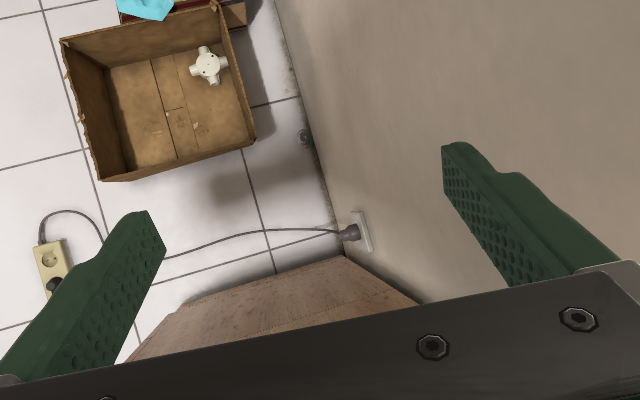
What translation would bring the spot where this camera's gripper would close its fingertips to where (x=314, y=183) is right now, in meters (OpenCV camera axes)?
(-0.007, -0.047, 0.992)

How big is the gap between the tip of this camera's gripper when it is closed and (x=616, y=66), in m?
0.171

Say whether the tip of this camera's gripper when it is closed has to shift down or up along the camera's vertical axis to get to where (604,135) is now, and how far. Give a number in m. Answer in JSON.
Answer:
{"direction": "up", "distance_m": 0.034}

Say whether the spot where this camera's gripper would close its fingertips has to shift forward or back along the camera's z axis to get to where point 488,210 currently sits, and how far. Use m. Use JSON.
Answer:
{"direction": "back", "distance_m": 0.044}

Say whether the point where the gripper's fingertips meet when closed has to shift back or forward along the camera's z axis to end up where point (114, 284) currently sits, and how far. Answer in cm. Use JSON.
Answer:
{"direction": "back", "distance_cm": 3.2}

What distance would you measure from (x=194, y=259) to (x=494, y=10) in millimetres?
993

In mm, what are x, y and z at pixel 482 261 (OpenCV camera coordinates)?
(154, 58, 378)

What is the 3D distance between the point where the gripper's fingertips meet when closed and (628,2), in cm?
17.5

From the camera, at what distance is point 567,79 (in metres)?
0.224

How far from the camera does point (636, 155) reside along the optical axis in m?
0.197

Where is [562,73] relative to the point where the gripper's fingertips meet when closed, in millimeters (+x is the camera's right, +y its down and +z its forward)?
(146, -72, 74)

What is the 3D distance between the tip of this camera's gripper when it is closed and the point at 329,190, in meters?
0.968

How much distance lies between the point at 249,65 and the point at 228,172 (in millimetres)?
308

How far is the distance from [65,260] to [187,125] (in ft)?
1.535

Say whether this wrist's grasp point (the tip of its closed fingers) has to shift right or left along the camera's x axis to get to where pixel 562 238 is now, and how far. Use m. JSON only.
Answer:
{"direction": "right", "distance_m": 0.063}

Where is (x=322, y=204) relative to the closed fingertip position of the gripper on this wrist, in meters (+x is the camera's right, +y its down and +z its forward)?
(0.016, 0.013, 0.994)

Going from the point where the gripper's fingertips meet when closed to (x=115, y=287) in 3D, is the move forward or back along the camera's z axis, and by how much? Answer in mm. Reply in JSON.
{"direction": "back", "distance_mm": 32}

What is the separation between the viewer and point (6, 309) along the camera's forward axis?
103.2cm

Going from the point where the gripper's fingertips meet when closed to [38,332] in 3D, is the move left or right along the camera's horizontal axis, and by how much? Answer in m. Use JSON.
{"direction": "left", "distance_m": 0.061}

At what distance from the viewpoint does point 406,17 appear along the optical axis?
39.0 centimetres
